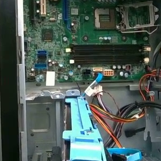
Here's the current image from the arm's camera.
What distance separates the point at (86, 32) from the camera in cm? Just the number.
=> 39.3
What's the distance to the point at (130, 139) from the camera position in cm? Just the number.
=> 41.9
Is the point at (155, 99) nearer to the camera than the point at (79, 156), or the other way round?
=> point at (79, 156)
